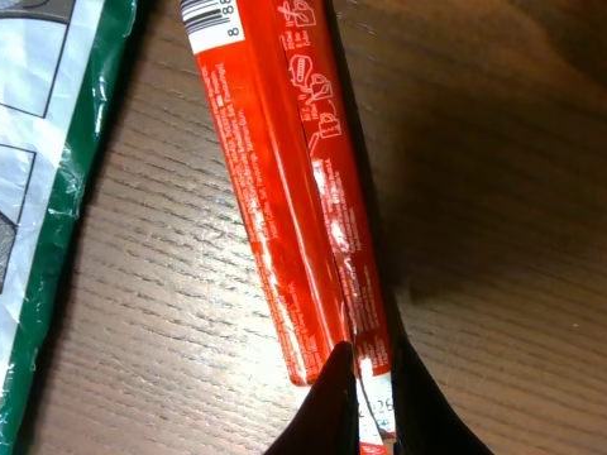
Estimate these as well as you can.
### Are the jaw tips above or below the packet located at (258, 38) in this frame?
below

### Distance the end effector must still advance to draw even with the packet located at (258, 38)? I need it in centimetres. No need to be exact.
roughly 2 centimetres

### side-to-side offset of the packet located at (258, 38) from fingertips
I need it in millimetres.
21 millimetres left

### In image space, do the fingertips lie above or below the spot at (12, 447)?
above

